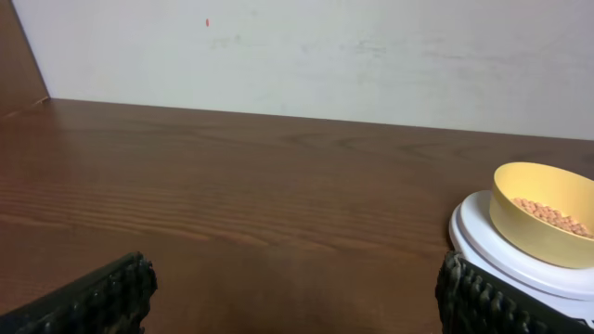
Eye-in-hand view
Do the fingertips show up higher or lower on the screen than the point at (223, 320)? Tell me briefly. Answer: The fingertips are higher in the 2D image.
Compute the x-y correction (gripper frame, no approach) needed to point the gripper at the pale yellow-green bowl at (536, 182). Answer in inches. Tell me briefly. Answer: Move 10.2 inches right and 3.4 inches down.
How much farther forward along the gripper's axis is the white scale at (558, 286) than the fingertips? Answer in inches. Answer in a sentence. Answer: Only counting the approach direction, the white scale at (558, 286) is forward of the fingertip plane by 4.4 inches.
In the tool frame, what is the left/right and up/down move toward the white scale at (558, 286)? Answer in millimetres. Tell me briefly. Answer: The gripper should go 220 millimetres right and 130 millimetres down.
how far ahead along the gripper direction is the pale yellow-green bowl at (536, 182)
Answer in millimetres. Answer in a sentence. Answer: The approach-axis offset between the TCP and the pale yellow-green bowl at (536, 182) is 216 millimetres.
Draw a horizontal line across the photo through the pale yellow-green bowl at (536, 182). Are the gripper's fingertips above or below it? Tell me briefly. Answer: In the photo, the gripper's fingertips are below the pale yellow-green bowl at (536, 182).
